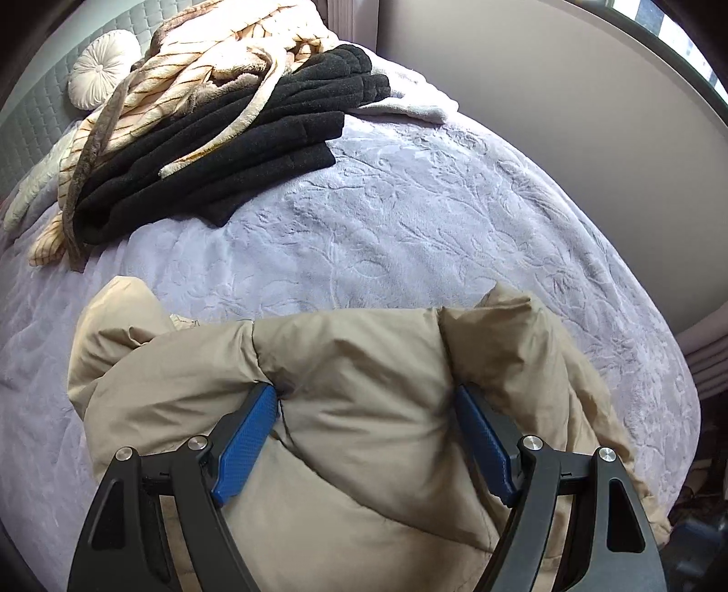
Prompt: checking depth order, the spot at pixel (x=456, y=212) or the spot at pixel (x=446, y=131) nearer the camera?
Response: The spot at pixel (x=456, y=212)

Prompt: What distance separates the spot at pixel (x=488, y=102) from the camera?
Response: 640 millimetres

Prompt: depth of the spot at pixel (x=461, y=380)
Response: 116 millimetres

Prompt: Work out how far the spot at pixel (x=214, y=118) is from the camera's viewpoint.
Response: 223 millimetres

